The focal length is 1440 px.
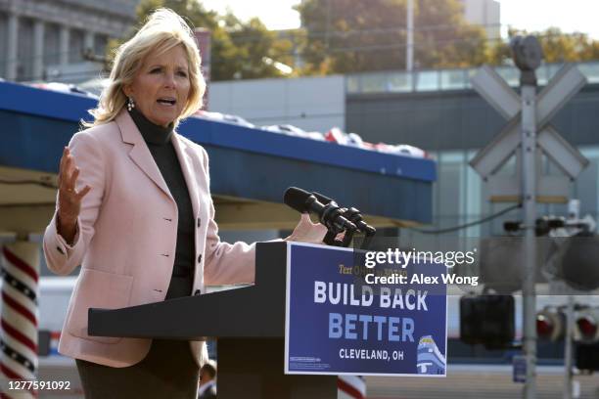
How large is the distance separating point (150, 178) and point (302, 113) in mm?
42068

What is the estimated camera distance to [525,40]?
12008 millimetres

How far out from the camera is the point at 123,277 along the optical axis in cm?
379

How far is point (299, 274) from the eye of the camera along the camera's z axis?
11.2ft

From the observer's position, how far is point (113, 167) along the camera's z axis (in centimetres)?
388

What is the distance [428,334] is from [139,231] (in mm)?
806

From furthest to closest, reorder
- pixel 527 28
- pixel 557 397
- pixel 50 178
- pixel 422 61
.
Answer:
1. pixel 422 61
2. pixel 527 28
3. pixel 557 397
4. pixel 50 178

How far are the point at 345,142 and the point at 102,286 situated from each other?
10021 mm

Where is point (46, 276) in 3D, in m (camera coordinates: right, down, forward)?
(-7.52, 2.28, 42.88)

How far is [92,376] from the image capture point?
3.73 meters

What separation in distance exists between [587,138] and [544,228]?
27.4 metres

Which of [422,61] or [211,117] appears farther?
[422,61]

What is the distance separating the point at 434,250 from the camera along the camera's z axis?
12.9 ft

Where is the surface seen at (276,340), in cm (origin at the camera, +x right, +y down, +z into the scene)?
(-6, 36, 362)

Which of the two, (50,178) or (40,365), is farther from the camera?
(40,365)

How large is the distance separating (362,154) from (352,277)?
10280 millimetres

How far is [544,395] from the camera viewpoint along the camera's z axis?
30.0 metres

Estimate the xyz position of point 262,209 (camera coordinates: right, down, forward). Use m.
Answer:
(-0.35, 0.10, 13.73)

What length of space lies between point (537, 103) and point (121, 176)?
8128 mm

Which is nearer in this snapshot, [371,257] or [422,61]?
[371,257]

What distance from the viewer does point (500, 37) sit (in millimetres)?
58906

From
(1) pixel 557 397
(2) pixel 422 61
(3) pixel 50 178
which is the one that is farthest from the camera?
(2) pixel 422 61

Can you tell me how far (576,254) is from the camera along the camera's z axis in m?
7.06
